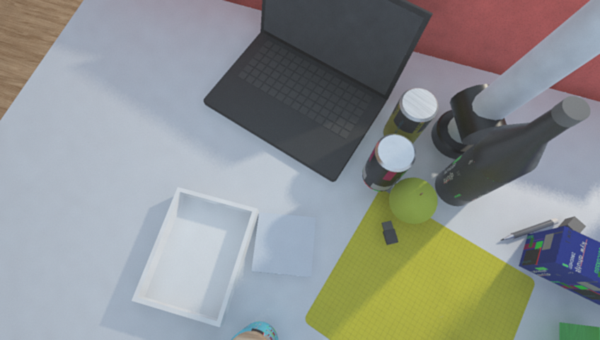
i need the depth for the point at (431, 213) roughly 22.8 inches
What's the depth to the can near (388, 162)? roughly 21.2 inches
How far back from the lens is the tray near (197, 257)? roughly 23.7 inches
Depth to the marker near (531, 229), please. roughly 24.4 inches
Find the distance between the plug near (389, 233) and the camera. roughly 24.1 inches
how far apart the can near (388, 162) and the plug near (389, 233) roughly 5.8 inches
